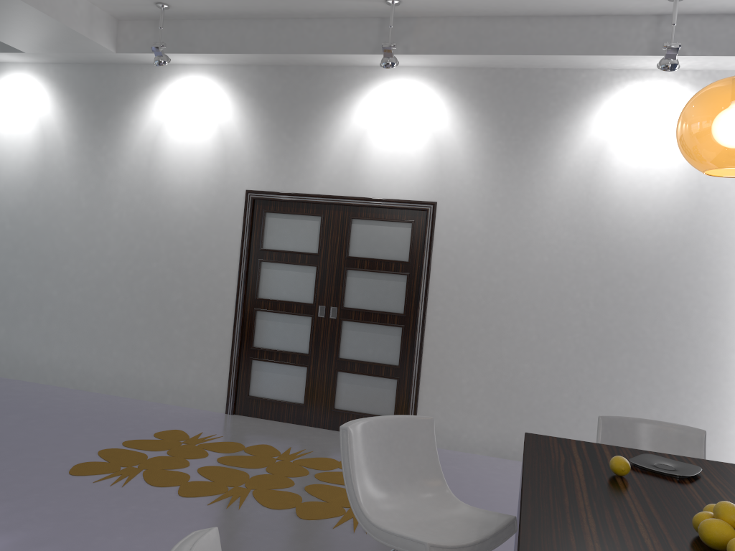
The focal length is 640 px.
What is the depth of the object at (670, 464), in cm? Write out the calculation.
Endpoints: (633, 457), (697, 474)
Real size ≈ 25.5 cm
Apparent size = √((697 − 633)² + (474 − 457)²) = 66 px
Depth = focal length × real size ÷ apparent size = 640 × 25.5 ÷ 66 = 247.3 cm
